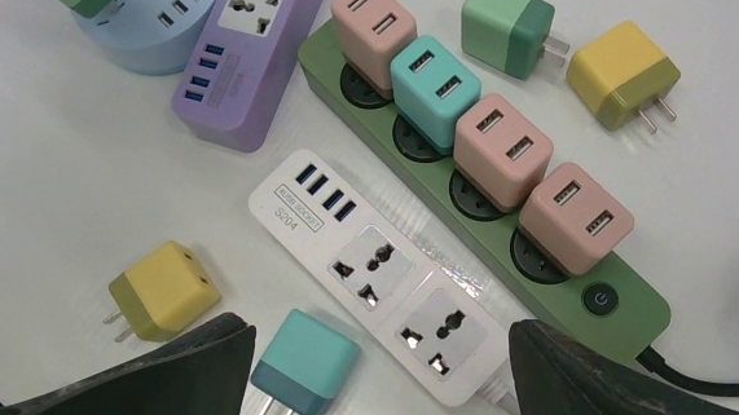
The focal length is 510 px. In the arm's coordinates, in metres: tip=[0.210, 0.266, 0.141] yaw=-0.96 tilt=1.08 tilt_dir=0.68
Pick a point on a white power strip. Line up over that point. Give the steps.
White power strip: pixel (426, 321)
Going straight down, the gripper lands at: (408, 347)
Offset right in the picture ≈ 0.009 m
Offset up in the picture ≈ 0.013 m
Picture right, in the arm's axes = (cos(yaw), sin(yaw)) = (cos(-0.96), sin(-0.96)) = (0.574, -0.819)
Picture up, in the arm's axes = (-sin(yaw), cos(yaw)) = (0.819, 0.574)
Move = offset right × picture right + offset up × picture up = 0.009 × (0.574, -0.819) + 0.013 × (0.819, 0.574) = (0.016, 0.000) m
New position = tip + move = (0.210, 0.266) + (0.016, 0.000) = (0.226, 0.266) m
Distance to move = √(0.016² + 0.000²) = 0.016 m
Lined up before the move (within 0.02 m)? 0.016 < 0.02, so yes
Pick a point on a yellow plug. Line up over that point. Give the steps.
Yellow plug: pixel (165, 290)
Going straight down, the gripper lands at: (408, 347)
Offset right in the picture ≈ -0.134 m
Offset up in the picture ≈ 0.032 m
Picture right, in the arm's axes = (cos(yaw), sin(yaw)) = (cos(-0.96), sin(-0.96)) = (0.574, -0.819)
Picture up, in the arm's axes = (-sin(yaw), cos(yaw)) = (0.819, 0.574)
Move = offset right × picture right + offset up × picture up = -0.134 × (0.574, -0.819) + 0.032 × (0.819, 0.574) = (-0.051, 0.128) m
New position = tip + move = (0.210, 0.266) + (-0.051, 0.128) = (0.159, 0.394) m
Distance to move = √((-0.051)² + 0.128²) = 0.138 m
Lined up before the move (within 0.02 m)? 0.138 ≥ 0.02, so no
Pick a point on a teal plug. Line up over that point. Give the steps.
Teal plug: pixel (303, 370)
Going straight down, the gripper lands at: (408, 347)
Offset right in the picture ≈ -0.054 m
Offset up in the picture ≈ -0.011 m
Picture right, in the arm's axes = (cos(yaw), sin(yaw)) = (cos(-0.96), sin(-0.96)) = (0.574, -0.819)
Picture up, in the arm's axes = (-sin(yaw), cos(yaw)) = (0.819, 0.574)
Move = offset right × picture right + offset up × picture up = -0.054 × (0.574, -0.819) + (-0.011) × (0.819, 0.574) = (-0.040, 0.038) m
New position = tip + move = (0.210, 0.266) + (-0.040, 0.038) = (0.170, 0.304) m
Distance to move = √((-0.040)² + 0.038²) = 0.055 m
Lined up before the move (within 0.02 m)? 0.055 ≥ 0.02, so no
